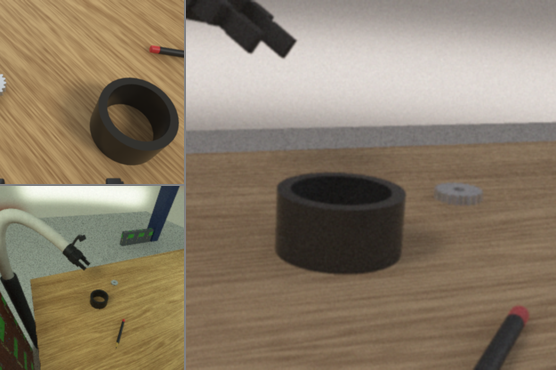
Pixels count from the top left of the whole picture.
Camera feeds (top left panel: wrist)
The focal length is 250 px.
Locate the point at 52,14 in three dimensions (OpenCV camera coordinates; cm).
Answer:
(-6.8, -13.6, 42.4)

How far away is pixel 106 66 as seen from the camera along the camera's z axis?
1.248ft

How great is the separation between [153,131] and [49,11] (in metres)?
0.27

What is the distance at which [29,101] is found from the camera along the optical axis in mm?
316

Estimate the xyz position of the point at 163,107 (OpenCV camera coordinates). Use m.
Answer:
(0.088, 0.019, 0.306)

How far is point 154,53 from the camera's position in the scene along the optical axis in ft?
1.37

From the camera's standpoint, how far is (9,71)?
33.6 cm

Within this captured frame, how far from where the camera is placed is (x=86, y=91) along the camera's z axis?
0.34 metres

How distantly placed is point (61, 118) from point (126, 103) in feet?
0.31

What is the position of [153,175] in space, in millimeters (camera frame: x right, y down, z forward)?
(73, 100, 296)

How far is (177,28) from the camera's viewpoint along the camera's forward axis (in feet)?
1.56

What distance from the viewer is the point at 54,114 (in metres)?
0.31

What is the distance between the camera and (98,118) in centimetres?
27.6

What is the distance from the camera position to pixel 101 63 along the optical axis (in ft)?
1.25
